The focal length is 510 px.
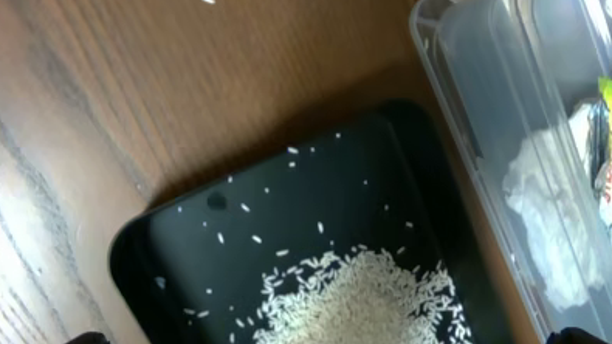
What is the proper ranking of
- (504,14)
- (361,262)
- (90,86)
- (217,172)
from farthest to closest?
(361,262) → (217,172) → (90,86) → (504,14)

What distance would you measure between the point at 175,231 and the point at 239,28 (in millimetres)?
123

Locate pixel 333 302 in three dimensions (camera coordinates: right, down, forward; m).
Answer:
(0.018, 0.084, 0.323)

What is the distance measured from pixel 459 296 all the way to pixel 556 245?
0.244 feet

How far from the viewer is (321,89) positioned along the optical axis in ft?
1.01

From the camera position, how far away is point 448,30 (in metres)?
0.31

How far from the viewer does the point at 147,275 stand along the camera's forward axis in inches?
11.59

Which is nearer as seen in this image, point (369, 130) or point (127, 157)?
point (127, 157)

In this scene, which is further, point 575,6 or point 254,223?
point 575,6

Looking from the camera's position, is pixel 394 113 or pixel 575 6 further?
pixel 575 6

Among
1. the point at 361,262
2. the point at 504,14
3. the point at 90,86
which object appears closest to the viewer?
the point at 504,14

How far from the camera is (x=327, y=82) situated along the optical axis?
1.009 ft

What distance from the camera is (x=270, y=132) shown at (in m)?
0.30

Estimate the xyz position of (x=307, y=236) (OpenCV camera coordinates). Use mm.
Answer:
(1, 40, 314)

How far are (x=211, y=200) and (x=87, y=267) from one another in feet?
0.26

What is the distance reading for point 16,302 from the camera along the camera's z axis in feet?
0.92

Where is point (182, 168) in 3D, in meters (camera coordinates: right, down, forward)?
(-0.071, -0.002, 0.294)

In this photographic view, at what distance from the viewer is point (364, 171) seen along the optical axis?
1.042 feet

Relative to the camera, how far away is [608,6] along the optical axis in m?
0.33

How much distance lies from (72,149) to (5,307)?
9.5cm

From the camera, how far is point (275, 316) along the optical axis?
0.32 m

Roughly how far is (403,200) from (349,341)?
0.10 metres

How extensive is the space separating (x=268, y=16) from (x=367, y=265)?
16.6 centimetres
